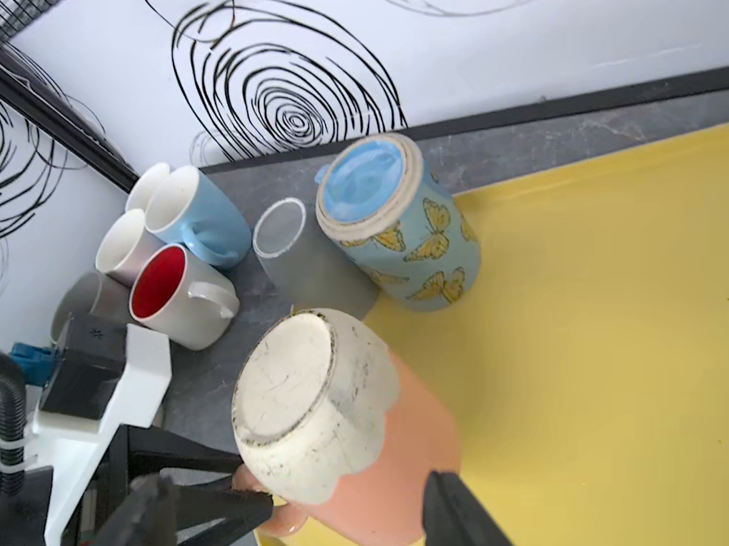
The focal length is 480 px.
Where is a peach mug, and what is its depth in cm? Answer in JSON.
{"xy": [345, 432], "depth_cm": 20.9}
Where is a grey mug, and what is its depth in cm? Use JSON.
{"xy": [307, 266], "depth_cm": 36.8}
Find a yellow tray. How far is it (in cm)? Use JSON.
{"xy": [697, 367], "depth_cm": 26.1}
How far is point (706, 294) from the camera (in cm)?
27.5
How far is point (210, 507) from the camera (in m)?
0.239
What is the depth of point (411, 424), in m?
0.227
